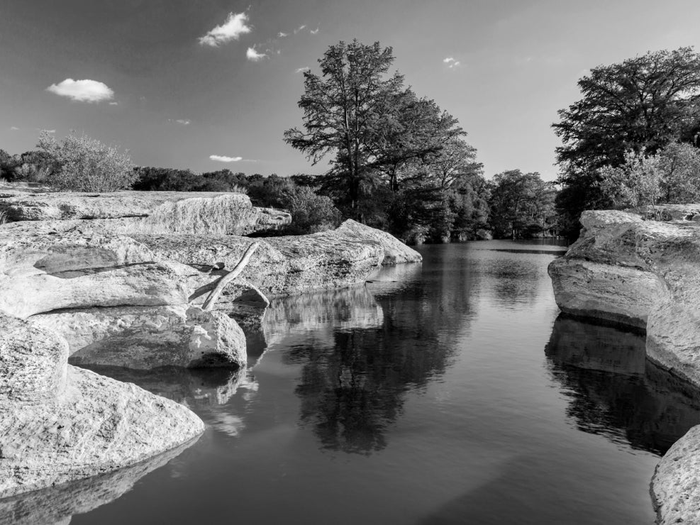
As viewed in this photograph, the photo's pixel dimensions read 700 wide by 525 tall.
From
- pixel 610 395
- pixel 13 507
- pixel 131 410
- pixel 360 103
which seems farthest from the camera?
pixel 360 103

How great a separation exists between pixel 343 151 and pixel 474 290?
3134 cm

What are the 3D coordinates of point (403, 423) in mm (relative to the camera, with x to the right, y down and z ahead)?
(901, 2684, 7514)

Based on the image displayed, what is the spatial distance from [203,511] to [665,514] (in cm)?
530

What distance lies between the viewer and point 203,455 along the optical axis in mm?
6470

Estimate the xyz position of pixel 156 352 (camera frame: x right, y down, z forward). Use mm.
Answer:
(-4525, 2111, 10519)

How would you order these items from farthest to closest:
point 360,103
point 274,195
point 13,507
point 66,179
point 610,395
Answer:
point 360,103 > point 274,195 > point 66,179 > point 610,395 > point 13,507

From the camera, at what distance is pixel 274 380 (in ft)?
31.7

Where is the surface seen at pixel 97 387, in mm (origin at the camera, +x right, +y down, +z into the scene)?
(-3760, 1852, 6705)

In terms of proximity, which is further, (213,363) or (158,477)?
(213,363)

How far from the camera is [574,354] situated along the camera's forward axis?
11651mm

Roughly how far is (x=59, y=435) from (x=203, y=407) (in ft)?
8.65

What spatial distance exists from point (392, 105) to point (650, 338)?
132 ft

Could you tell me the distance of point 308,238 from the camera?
2160 cm

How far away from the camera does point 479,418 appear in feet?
25.2

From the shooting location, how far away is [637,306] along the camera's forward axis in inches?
563

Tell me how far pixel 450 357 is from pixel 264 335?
5.69 metres

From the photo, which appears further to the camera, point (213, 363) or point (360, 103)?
point (360, 103)

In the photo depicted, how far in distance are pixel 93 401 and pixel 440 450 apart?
505 cm

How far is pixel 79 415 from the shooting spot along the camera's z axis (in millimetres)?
6122

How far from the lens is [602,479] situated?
19.4 feet

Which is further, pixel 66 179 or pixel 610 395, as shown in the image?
pixel 66 179

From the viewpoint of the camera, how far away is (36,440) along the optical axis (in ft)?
18.8
